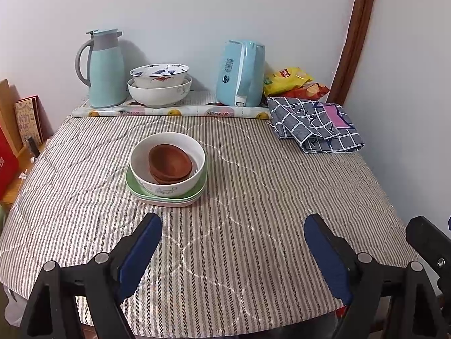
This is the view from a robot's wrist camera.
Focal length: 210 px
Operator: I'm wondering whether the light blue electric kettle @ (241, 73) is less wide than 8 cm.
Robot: no
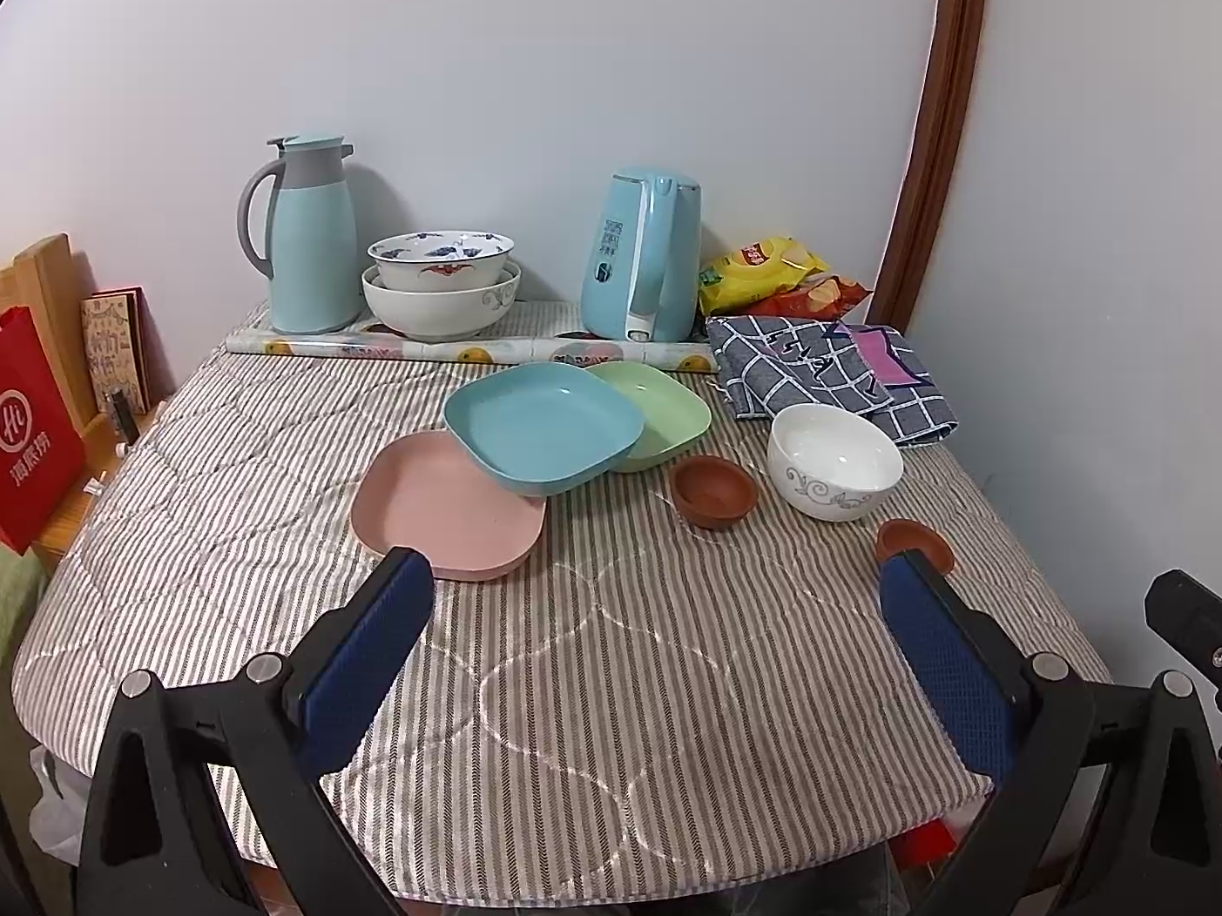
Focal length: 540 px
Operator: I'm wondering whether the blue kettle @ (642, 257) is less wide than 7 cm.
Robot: no
